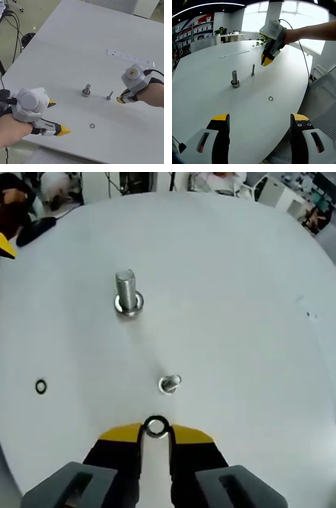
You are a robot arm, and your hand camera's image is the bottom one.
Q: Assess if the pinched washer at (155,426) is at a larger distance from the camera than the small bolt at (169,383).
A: No.
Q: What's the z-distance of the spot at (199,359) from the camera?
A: 20.5 centimeters.
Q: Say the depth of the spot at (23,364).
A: 17.1 centimeters.
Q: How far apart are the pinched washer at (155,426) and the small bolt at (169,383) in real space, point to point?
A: 7.2 centimeters.
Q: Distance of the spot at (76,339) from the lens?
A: 19.3 centimeters.
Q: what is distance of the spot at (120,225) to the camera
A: 28.4 centimeters.
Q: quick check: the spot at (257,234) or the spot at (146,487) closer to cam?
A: The spot at (146,487).
